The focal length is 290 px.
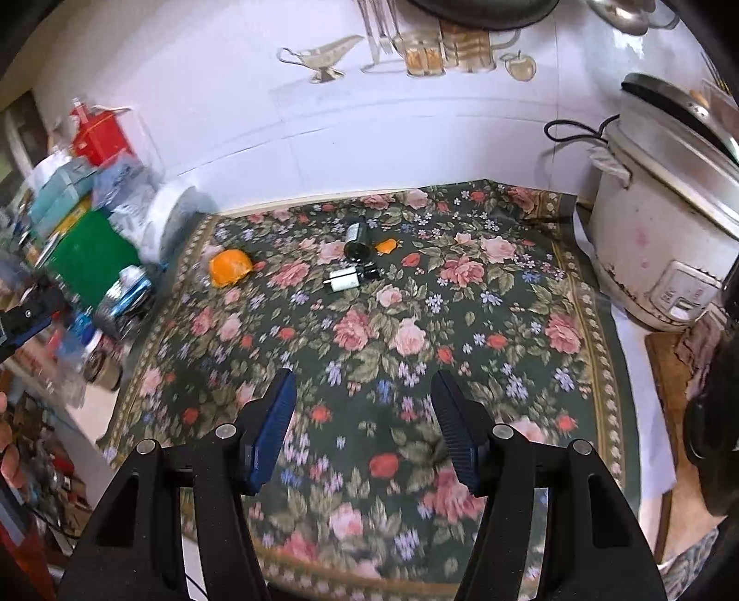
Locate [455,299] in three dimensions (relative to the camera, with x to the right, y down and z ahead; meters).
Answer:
(0.114, -0.007, 0.332)

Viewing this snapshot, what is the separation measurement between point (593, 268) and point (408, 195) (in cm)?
30.5

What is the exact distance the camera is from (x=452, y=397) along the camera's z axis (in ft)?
0.30

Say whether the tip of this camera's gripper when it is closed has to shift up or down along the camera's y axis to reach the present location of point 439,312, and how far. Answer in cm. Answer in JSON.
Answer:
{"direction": "up", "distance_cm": 2.8}

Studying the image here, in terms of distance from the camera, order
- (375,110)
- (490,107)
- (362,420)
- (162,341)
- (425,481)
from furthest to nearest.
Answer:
(162,341), (375,110), (490,107), (362,420), (425,481)

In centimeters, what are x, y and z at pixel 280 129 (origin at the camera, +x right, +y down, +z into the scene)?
(-13.2, -28.8, 38.9)

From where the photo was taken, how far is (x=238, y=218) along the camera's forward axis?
1.779 ft

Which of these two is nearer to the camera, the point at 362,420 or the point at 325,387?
the point at 362,420

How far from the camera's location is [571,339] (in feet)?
0.85

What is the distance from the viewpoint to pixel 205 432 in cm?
28.5

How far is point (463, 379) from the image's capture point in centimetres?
26.9

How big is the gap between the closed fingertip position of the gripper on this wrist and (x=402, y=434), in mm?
152

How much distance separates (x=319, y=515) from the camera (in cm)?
21.1

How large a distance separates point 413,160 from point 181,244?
44.6 cm

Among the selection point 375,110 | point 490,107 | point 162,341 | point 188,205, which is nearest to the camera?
point 490,107

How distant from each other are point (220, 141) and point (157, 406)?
46.1 cm

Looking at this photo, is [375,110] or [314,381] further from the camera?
[375,110]

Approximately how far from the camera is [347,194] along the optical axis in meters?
0.47

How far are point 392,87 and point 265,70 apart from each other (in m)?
0.20

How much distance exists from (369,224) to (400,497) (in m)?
0.39

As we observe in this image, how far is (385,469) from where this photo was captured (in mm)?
230

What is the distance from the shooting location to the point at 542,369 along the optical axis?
0.25 m

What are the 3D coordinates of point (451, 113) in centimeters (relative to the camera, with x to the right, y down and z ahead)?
(12.7, -27.0, 32.0)

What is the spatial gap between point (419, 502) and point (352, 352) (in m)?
0.18

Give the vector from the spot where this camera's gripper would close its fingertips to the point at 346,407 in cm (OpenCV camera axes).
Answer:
(-1.7, 6.8, 14.9)

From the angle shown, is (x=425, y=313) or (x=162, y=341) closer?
(x=425, y=313)

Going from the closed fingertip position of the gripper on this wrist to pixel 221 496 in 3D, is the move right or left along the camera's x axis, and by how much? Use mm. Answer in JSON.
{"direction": "left", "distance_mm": 34}
